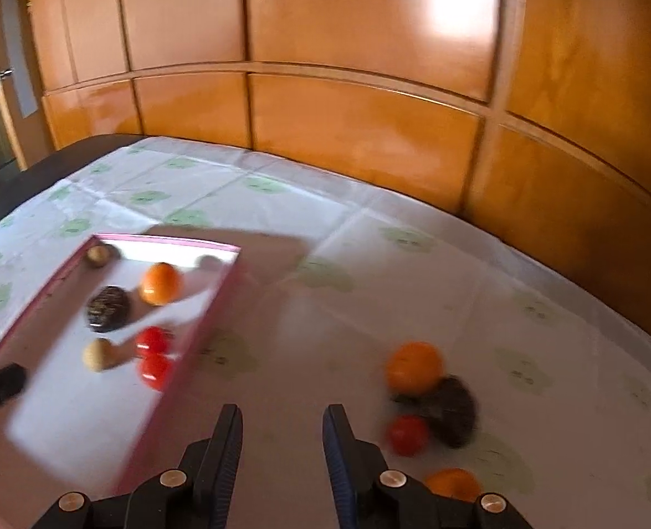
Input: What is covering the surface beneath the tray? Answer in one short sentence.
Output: The surface has a whitish cover with green printed patterns.
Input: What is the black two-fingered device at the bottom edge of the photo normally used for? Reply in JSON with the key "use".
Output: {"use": "gripping and picking up objects"}
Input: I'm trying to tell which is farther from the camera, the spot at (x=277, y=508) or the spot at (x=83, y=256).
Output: The spot at (x=83, y=256).
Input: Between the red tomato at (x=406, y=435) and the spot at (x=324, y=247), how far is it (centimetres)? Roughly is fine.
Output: 21 centimetres.
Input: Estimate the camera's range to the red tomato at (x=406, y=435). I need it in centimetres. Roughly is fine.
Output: 19 centimetres.
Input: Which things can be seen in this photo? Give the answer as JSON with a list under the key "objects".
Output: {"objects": ["pink-edged white tray", "orange round fruits", "red round fruits", "dark wrinkled fruits", "small pale yellow round items", "patterned table cover", "wooden panels", "black gripper fingers"]}
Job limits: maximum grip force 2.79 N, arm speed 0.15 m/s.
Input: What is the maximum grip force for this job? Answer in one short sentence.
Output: The maximum grip force is 2.79 N.
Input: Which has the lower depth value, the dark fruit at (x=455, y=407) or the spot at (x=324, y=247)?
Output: The dark fruit at (x=455, y=407).
